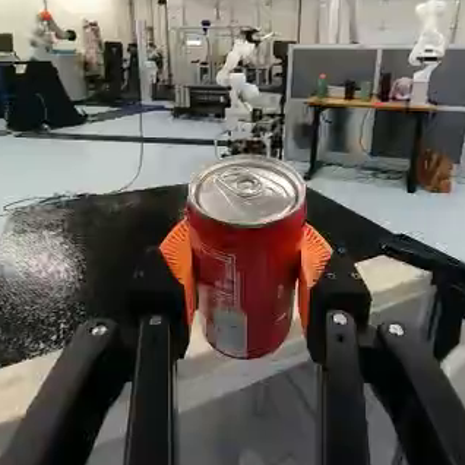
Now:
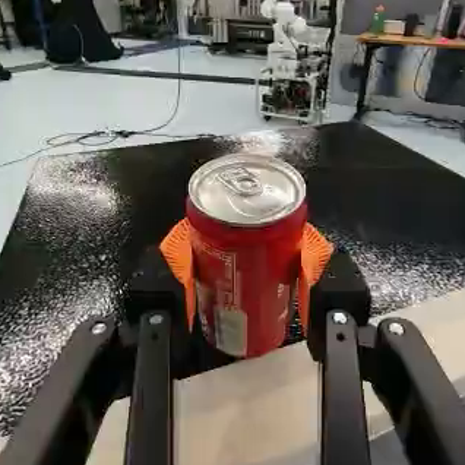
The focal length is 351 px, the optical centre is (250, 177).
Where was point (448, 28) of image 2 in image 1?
[381, 92]
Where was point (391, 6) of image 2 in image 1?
[331, 74]
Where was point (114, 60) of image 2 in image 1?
[78, 126]
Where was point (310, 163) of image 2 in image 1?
hidden
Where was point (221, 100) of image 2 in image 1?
[183, 160]
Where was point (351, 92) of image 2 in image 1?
[304, 149]
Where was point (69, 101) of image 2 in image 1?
[29, 167]
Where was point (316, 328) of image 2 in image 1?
on the gripper
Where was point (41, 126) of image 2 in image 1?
out of view
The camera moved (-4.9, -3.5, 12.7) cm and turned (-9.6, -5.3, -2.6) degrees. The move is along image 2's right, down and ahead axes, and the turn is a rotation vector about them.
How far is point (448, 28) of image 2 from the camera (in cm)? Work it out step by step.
Same point in image 1: (381, 92)
Lens distortion: small
Without the rotation = (381, 92) rotated by (9.6, 5.3, 2.6) degrees = (434, 29)
Disparity in x = 434 - 448 = -14 px
Pixels from centre = 434 - 250 = 184 px
Depth = (focal length × move right - pixels from centre × move ahead) / disparity = (351 × (-4.9) - 184 × 12.7) / (-14) = (-1719.9 - 2336.8) / (-14) = -4056.7 / (-14) = 289.8 cm
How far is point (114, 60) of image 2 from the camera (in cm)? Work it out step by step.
Same point in image 1: (78, 126)
Lens distortion: small
Without the rotation = (78, 126) rotated by (9.6, 5.3, 2.6) degrees = (114, 60)
Disparity in x = 114 - 114 = 0 px, too small to triangulate
Depth by eye ≈ 538.3 cm
